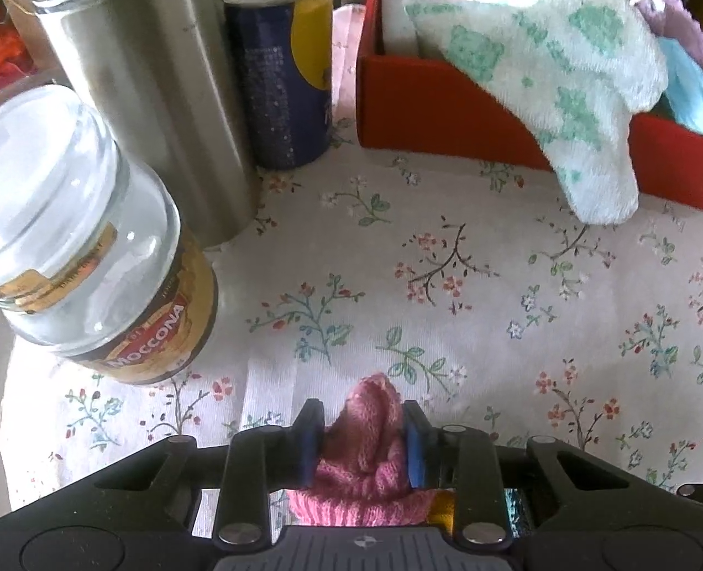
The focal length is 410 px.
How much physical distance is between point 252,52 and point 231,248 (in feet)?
0.325

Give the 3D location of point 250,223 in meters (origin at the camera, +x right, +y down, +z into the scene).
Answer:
(-0.053, -0.033, 0.212)

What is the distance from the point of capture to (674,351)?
0.609 feet

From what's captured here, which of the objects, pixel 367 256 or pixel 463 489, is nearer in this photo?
pixel 463 489

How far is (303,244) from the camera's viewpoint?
0.208 meters

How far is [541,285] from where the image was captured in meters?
0.201

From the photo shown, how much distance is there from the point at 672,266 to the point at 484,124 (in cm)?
15.2

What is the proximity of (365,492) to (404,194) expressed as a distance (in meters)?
0.158

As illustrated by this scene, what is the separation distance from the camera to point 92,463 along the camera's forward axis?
0.159 m

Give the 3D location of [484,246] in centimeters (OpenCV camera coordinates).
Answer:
(7.0, -2.1, 20.9)

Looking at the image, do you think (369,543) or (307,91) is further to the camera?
(307,91)

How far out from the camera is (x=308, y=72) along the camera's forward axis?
166mm

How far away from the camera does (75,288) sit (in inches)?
3.76

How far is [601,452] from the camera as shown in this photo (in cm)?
16.6

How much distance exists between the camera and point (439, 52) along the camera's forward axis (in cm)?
17.8

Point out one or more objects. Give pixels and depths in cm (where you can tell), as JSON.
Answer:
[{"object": "glass coffee jar", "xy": [84, 241]}, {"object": "white foam block", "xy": [398, 16]}, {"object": "white floral cloth", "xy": [530, 297], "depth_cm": 19.8}, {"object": "light blue cloth", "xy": [696, 92]}, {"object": "steel flask", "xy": [143, 69], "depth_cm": 10.7}, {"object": "red box", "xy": [454, 109], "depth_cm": 19.8}]

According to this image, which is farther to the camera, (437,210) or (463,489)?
(437,210)

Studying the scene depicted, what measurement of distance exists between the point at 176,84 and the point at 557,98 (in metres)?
0.160
